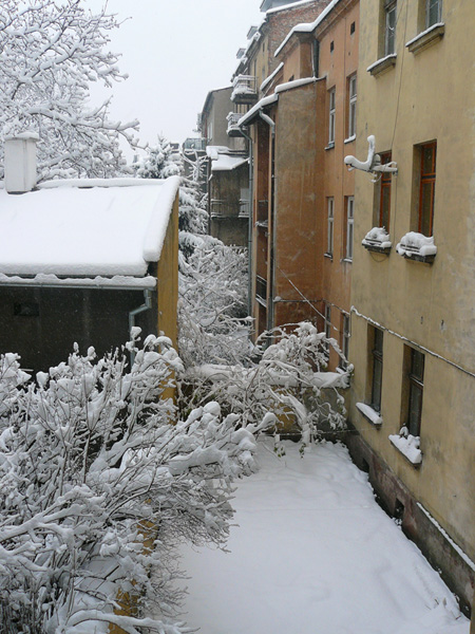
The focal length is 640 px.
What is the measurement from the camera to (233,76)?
36094mm

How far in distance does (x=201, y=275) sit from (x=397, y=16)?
8.38 meters

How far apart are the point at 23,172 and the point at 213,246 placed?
13.3 meters

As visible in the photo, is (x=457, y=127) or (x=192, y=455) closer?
(x=192, y=455)

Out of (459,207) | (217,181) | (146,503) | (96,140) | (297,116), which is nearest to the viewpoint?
(146,503)

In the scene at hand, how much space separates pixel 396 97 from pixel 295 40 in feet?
30.9

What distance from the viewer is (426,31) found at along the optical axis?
8.66m

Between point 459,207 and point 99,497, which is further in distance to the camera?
point 459,207

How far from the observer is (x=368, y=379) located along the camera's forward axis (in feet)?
39.3

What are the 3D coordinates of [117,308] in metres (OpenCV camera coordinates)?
(-1.53, -0.11, 8.23)

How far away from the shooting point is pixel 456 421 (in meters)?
7.89

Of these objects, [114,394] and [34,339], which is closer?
[114,394]

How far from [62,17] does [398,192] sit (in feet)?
28.5

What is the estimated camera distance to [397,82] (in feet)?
33.7

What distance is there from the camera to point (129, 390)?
5078 mm

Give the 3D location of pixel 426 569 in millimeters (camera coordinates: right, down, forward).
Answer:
(2502, 3325, 8500)

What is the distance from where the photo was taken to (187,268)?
54.1ft

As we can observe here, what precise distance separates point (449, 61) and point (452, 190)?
169 cm

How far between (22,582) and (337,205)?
1285 centimetres

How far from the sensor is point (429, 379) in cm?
883

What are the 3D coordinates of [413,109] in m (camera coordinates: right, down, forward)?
(2.60, -3.07, 9.52)

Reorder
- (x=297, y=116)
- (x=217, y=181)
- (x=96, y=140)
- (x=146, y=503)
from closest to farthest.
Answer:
(x=146, y=503) → (x=96, y=140) → (x=297, y=116) → (x=217, y=181)

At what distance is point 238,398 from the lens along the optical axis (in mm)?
12219
